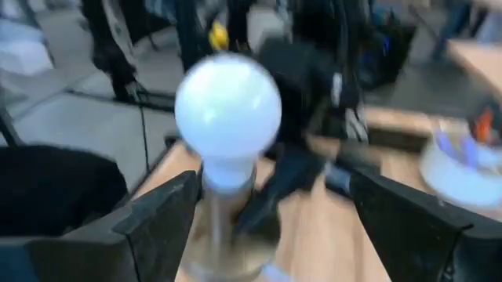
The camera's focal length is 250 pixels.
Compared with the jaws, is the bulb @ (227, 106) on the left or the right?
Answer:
left
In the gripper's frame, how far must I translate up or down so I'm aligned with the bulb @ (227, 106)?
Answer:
up 27 mm
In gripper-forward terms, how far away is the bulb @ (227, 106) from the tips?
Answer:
35 mm
